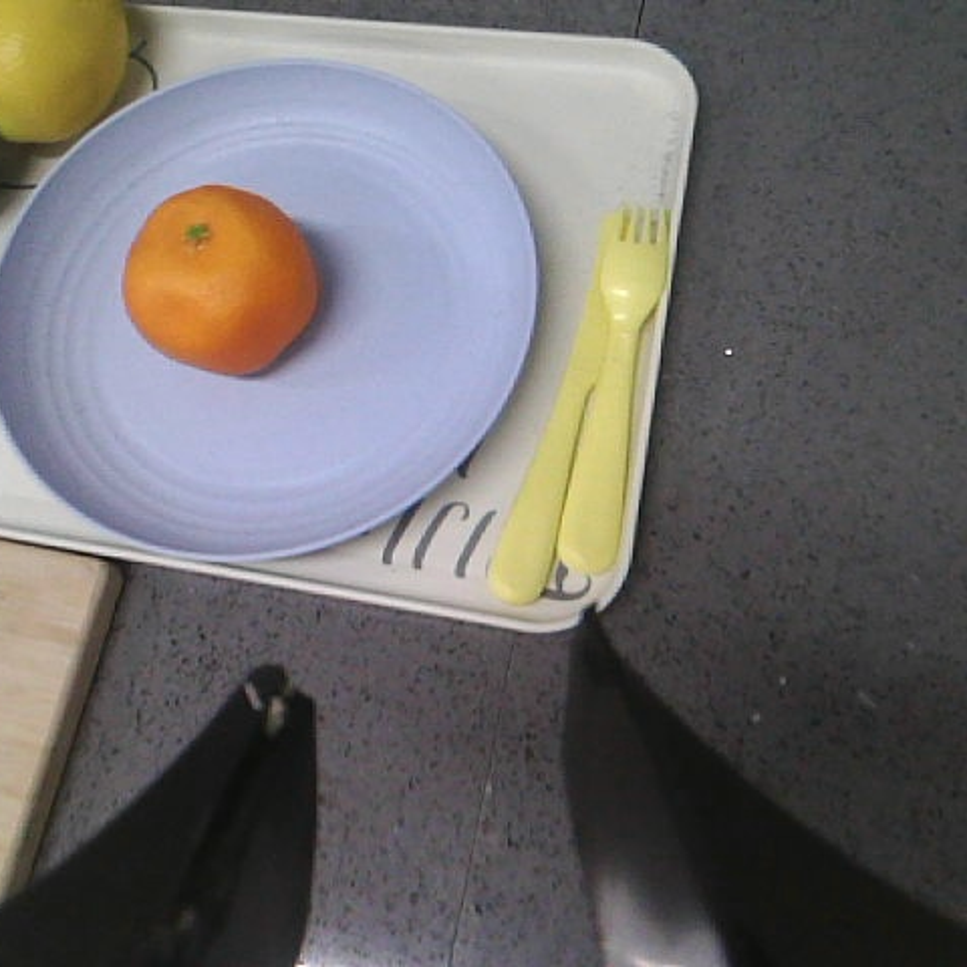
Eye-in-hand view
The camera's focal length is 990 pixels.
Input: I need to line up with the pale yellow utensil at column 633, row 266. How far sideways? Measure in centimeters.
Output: The left/right displacement of the pale yellow utensil at column 633, row 266 relative to the tool tip is 8 centimeters right.
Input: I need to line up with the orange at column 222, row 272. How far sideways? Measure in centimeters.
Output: The left/right displacement of the orange at column 222, row 272 relative to the tool tip is 7 centimeters left.
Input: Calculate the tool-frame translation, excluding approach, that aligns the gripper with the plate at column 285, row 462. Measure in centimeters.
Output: In the gripper frame, pointing the fingers straight at the plate at column 285, row 462 calls for a shift of 6 centimeters left and 7 centimeters down.
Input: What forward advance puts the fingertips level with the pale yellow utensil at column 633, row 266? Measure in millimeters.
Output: Only counting the approach direction, the pale yellow utensil at column 633, row 266 is forward of the fingertip plane by 299 millimeters.
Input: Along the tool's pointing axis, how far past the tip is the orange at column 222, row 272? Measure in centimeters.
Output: Along the tool axis, the orange at column 222, row 272 sits beyond the tool tip by 26 centimeters.
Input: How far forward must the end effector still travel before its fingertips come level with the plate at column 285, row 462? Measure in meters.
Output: In the gripper's forward direction, the gap from the tips to the plate at column 285, row 462 measures 0.28 meters.
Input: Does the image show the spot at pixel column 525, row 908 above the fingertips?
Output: No.
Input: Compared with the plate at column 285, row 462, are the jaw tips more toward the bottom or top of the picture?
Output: The jaw tips are closer to the bottom edge than the plate at column 285, row 462.
